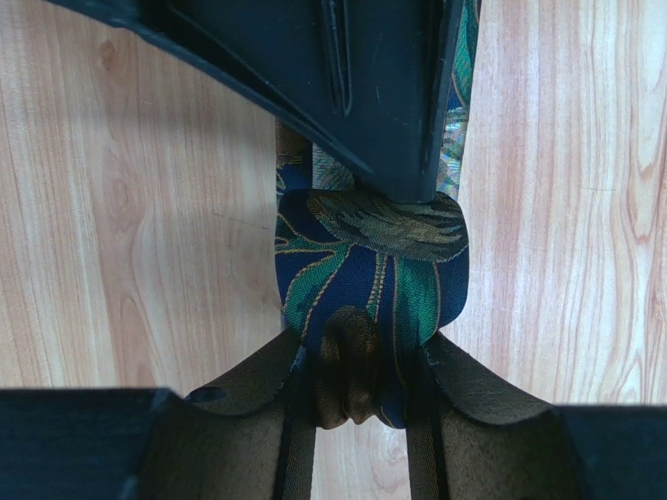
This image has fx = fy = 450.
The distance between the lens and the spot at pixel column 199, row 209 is 6.5 inches.
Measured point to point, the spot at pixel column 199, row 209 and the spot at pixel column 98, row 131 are 1.7 inches apart.
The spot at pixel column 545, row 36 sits 5.9 inches from the camera.
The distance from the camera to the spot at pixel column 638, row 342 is 6.6 inches.
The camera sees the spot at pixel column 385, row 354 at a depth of 4.4 inches.
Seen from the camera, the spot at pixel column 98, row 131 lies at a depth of 6.3 inches.
